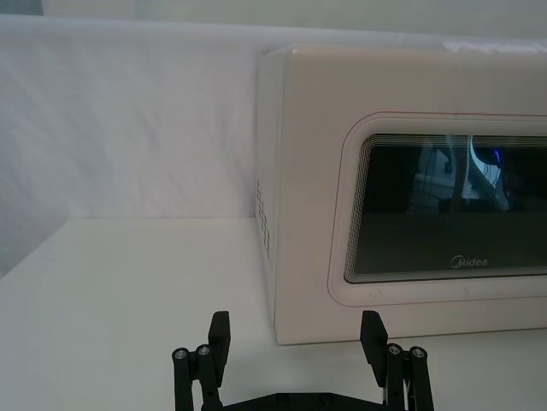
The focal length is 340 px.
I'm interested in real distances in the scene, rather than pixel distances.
- So how far is the spot at pixel 169,207 from the spot at pixel 119,14? Tell me briefly.
- Straight line: 31.5 centimetres.
- So how far is the spot at pixel 510,273 from the spot at pixel 522,121? Tell me briefly.
- Straight line: 14.1 centimetres.
- So how far is the spot at pixel 241,294 from the spot at pixel 133,82? Tell me briefly.
- Straight line: 32.6 centimetres.
- What distance separates the spot at pixel 119,14 from the camera? Tell me briefly.
- It's about 52.9 centimetres away.
- How far is the spot at pixel 510,273 from me, looking through this camera? Tell me briefly.
- Somewhere near 30.0 centimetres.
- please estimate depth for the spot at pixel 426,315
Tell me briefly.
- 30.1 centimetres or so.
